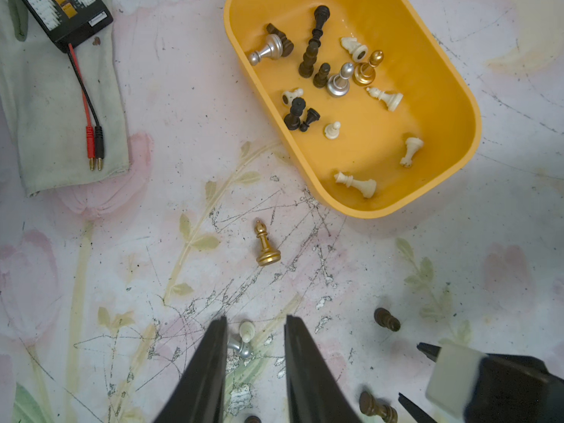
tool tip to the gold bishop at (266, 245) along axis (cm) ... 14.2
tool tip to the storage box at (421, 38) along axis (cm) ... 21.0
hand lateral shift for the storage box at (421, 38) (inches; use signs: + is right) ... 6.1
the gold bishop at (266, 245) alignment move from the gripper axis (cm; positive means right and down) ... [1.0, 7.5]
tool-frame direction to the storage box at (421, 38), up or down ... up
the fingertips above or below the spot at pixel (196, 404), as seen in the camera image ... above
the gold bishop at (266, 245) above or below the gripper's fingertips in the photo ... above
